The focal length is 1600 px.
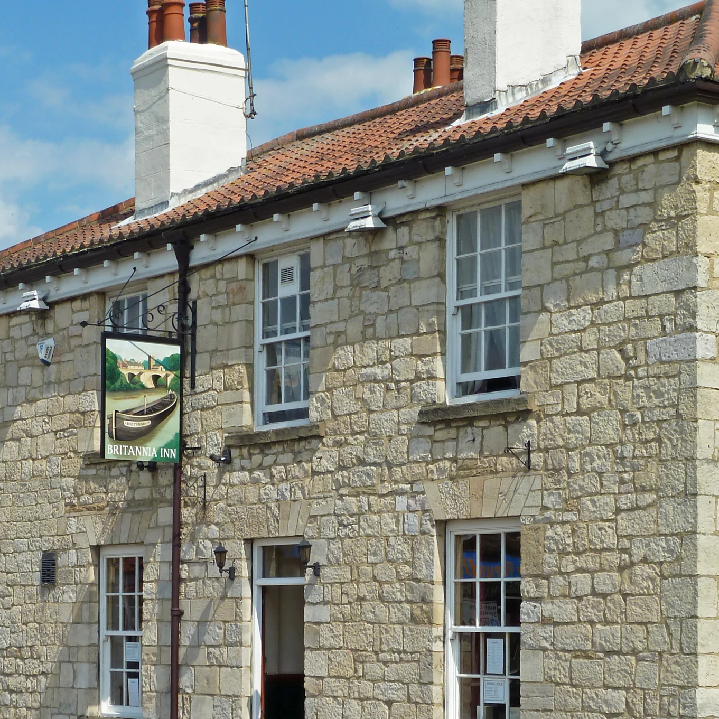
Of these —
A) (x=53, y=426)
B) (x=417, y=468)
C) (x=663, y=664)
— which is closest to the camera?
(x=663, y=664)

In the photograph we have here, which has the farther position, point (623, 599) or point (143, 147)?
point (143, 147)

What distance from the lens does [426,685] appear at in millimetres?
13654

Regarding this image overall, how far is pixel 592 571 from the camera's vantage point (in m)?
12.5

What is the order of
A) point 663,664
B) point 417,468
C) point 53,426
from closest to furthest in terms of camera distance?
point 663,664 < point 417,468 < point 53,426

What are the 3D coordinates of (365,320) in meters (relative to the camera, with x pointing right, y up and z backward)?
(0.06, 0.36, -14.73)

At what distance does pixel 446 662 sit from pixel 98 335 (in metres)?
6.36

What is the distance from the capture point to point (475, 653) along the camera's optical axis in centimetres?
1360

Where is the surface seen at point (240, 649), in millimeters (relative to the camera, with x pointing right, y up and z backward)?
(-1173, -2843, -15676)

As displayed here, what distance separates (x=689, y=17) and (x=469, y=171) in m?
3.20

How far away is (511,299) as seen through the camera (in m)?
13.5

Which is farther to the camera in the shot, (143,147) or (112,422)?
(143,147)

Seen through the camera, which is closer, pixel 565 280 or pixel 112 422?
pixel 565 280

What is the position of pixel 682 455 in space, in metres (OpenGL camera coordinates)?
(2.38, -0.71, -11.85)

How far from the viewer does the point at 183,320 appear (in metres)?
16.8

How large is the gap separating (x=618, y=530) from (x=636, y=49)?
4.95 m

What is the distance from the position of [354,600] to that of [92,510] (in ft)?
14.5

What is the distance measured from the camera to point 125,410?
1585cm

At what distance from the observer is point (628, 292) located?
12.4 metres

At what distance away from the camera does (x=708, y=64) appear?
1176 centimetres

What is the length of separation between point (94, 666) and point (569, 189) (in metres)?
8.13

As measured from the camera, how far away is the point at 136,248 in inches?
685

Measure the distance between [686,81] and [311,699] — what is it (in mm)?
6665
